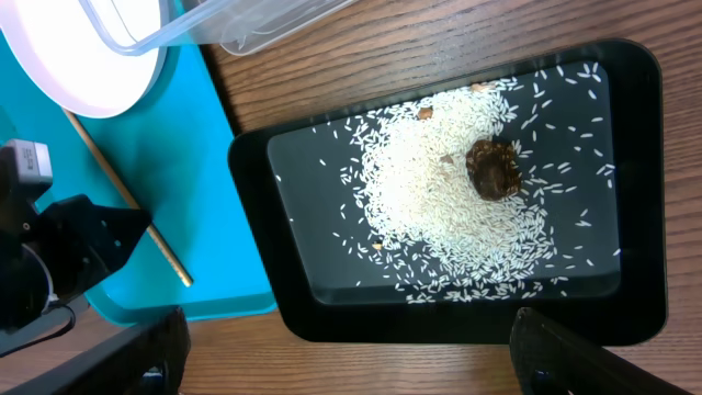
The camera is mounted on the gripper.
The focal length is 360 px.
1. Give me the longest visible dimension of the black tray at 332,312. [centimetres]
Best guess, 27.2 centimetres.
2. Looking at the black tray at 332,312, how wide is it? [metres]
0.193 metres, roughly.
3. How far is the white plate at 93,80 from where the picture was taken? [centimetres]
That's 33.5 centimetres.
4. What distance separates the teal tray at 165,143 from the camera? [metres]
0.340 metres, roughly.
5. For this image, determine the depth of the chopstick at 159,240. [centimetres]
That's 38.1 centimetres.
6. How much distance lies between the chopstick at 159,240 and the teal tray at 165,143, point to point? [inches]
That's roughly 4.4 inches.
